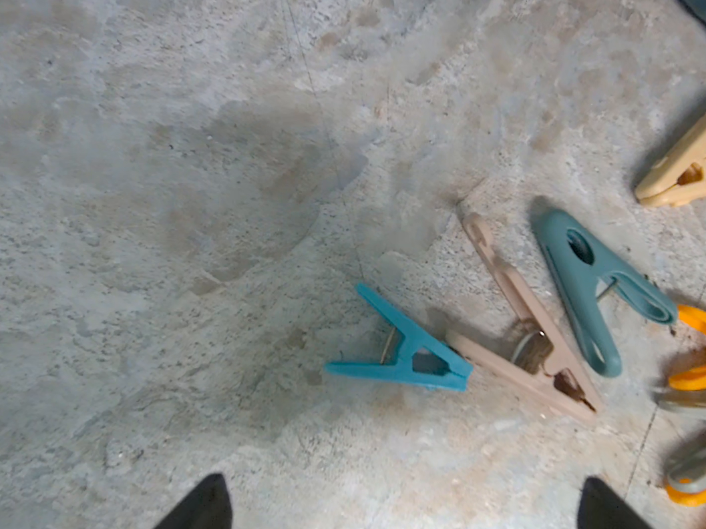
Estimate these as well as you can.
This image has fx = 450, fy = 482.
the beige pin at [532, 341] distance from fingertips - 83 millimetres
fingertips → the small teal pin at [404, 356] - 53 millimetres
